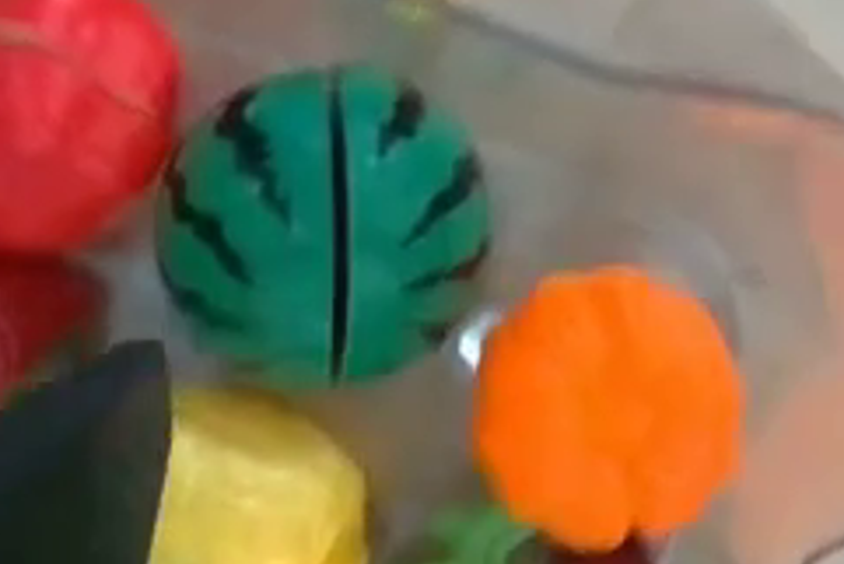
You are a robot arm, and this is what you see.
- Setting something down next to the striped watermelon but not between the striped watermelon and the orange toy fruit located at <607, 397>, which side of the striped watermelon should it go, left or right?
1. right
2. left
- 2. left
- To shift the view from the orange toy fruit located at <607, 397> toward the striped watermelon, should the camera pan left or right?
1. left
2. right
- 1. left
